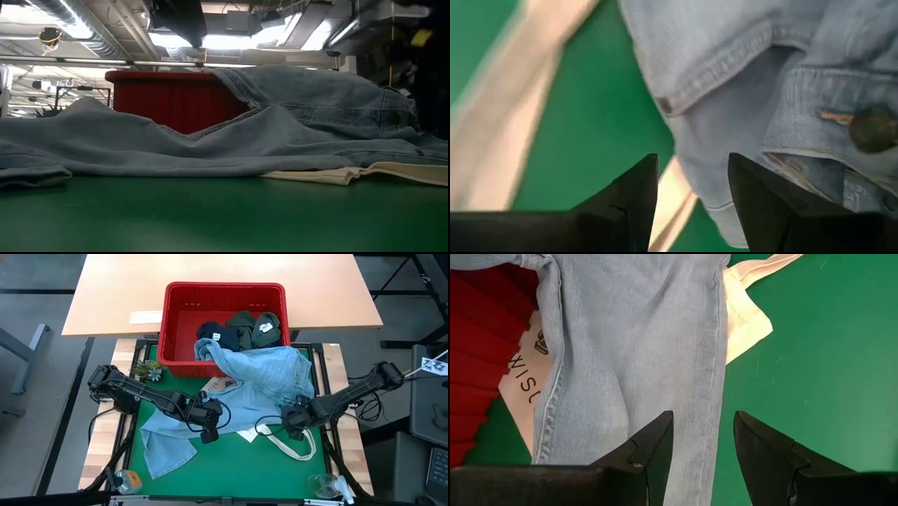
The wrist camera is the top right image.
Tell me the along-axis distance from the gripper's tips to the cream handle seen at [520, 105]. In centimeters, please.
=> 4.8cm.
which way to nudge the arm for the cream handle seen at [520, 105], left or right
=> Left.
